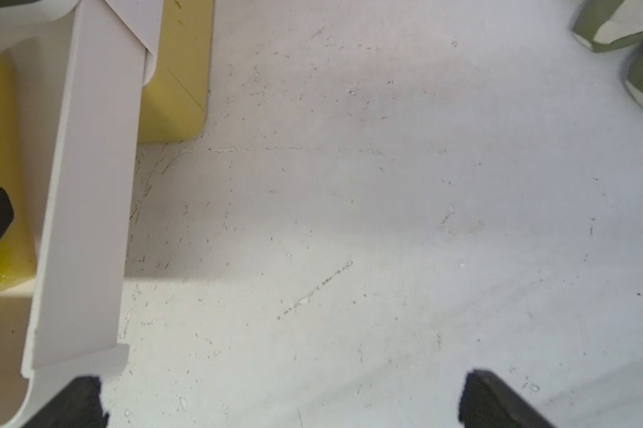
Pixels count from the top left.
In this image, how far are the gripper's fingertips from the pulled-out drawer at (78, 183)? 0.113 m
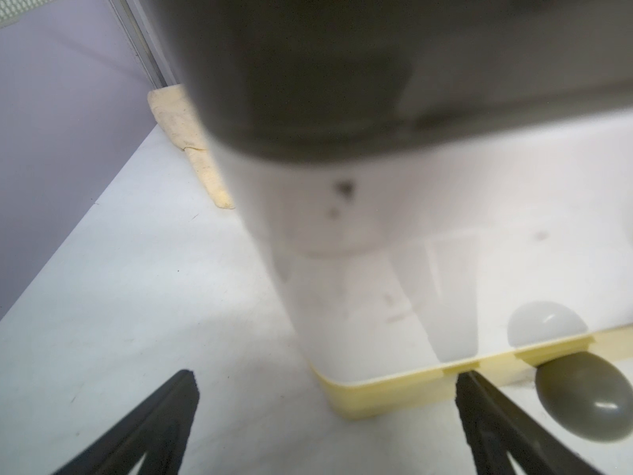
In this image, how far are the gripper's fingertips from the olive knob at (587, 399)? 0.088 m
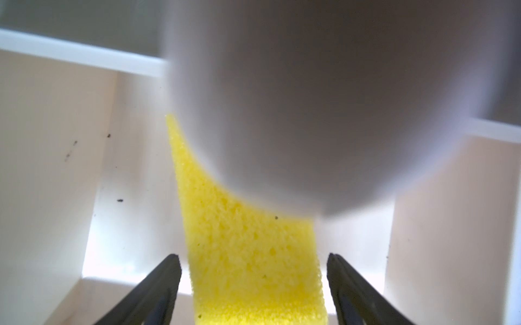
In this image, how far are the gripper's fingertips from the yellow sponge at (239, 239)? 0.017 m
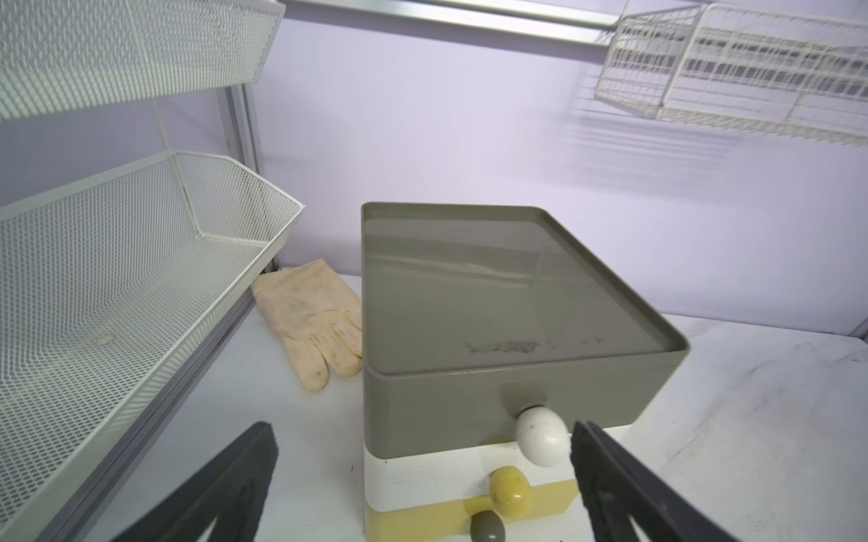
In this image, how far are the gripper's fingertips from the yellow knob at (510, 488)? 0.153 m
